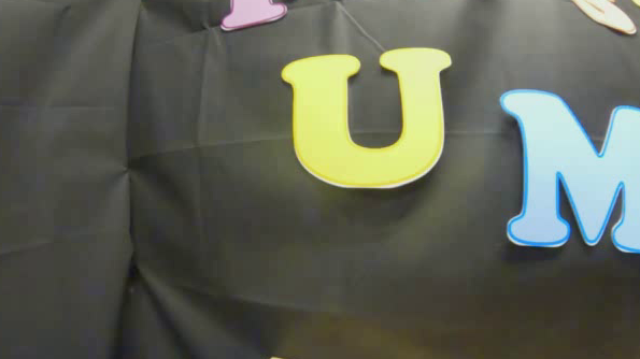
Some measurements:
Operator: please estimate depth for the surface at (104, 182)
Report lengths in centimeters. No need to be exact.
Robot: about 84 cm
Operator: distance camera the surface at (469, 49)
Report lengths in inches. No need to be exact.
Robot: about 26 in
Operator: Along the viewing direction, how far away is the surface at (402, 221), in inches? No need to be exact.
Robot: about 27 in
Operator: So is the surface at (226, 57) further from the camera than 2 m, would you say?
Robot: no
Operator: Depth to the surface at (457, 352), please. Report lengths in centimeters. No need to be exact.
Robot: about 63 cm
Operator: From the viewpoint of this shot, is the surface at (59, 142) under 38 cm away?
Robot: no
